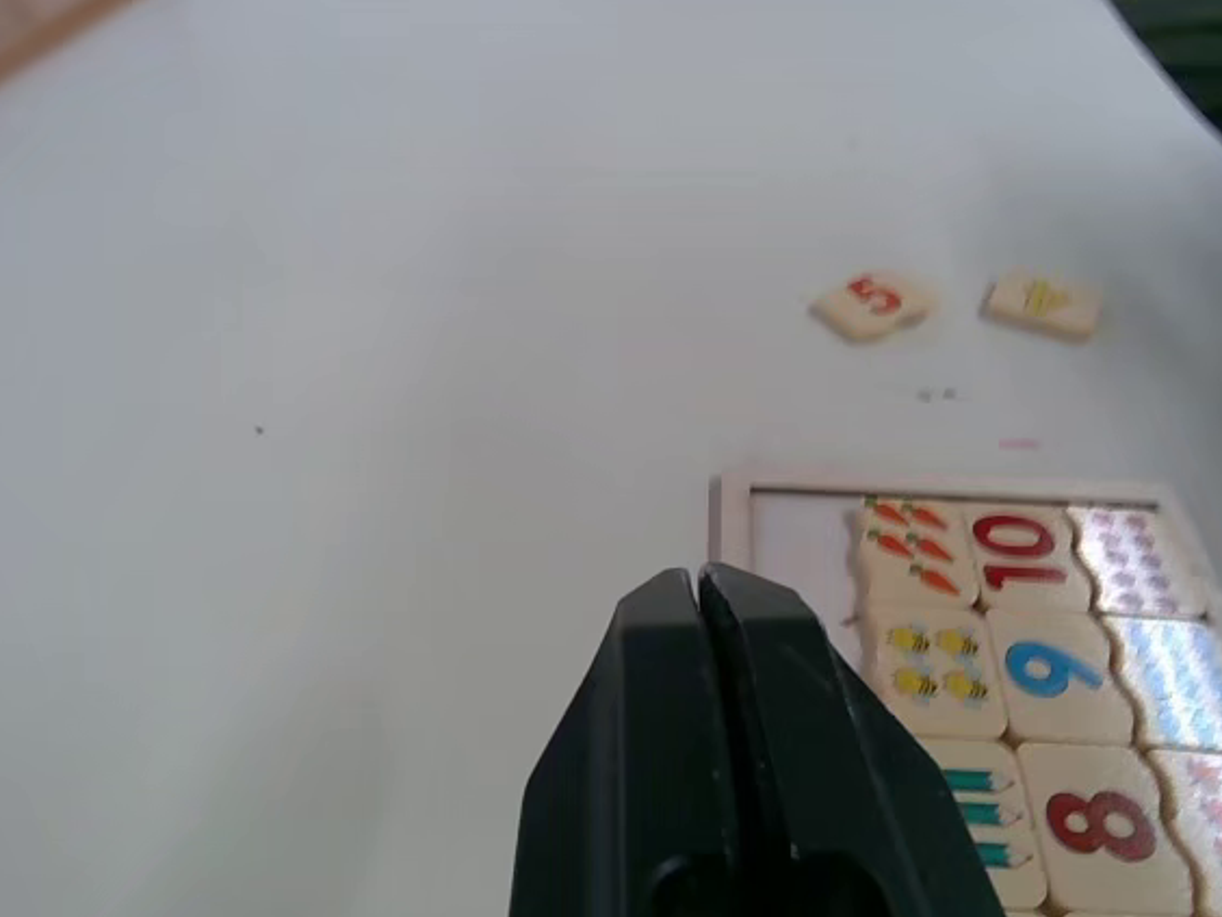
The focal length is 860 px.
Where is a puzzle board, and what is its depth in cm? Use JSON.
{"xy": [1047, 631], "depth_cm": 20.8}
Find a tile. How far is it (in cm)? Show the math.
Position in the image: (1110, 855)
Opposite edges: (1089, 745), (1125, 910)
Size in pixels = √((1125 - 1089)² + (910 - 745)²) = 169 px
True size ≈ 3.4 cm
Distance from the camera = focal length · true size / size in pixels = 860 · 3.4 / 169 = 17.3 cm
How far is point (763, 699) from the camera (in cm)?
7.0
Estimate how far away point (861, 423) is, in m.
0.263
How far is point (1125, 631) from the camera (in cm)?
20.7
